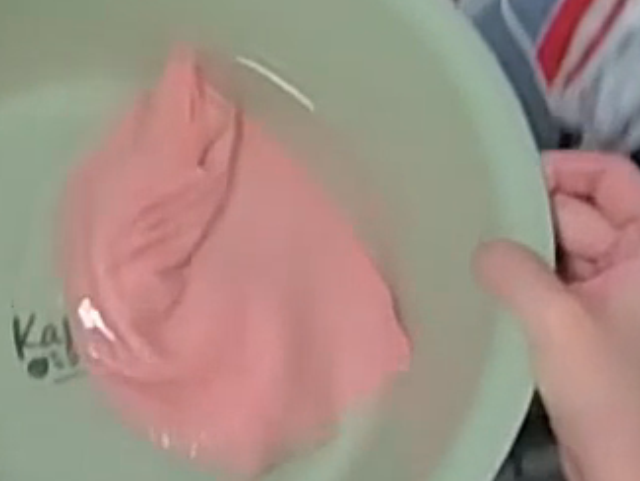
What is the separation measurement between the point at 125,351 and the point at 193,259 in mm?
52

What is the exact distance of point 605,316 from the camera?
1.317 ft

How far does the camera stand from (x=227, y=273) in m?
0.513

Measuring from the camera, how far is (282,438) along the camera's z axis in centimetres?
49.9

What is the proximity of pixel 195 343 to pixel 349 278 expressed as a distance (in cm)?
7.4

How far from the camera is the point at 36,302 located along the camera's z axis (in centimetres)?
52.1

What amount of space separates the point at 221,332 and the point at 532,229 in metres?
0.140

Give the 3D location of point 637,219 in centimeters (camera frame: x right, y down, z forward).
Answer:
(10.6, -0.7, 42.6)

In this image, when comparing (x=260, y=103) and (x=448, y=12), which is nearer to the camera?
(x=448, y=12)

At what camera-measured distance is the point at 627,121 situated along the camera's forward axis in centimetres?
74.6

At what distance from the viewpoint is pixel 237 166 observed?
1.796 ft

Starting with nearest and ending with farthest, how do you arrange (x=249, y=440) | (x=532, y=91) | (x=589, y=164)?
(x=589, y=164) → (x=249, y=440) → (x=532, y=91)

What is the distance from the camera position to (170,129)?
538mm

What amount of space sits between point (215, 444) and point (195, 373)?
0.099 feet

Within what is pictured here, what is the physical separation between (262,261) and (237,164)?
5.5 centimetres

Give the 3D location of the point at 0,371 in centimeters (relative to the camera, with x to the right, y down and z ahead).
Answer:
(-13.6, 5.6, 51.0)

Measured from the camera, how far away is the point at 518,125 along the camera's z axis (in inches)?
17.43

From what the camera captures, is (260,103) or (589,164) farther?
(260,103)

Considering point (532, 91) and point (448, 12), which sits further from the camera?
point (532, 91)

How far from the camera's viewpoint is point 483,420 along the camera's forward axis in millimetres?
409

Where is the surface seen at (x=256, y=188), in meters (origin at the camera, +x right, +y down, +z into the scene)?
(-0.028, -0.023, 0.538)

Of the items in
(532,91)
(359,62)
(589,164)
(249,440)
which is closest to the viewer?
(589,164)

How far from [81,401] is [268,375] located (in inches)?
3.13
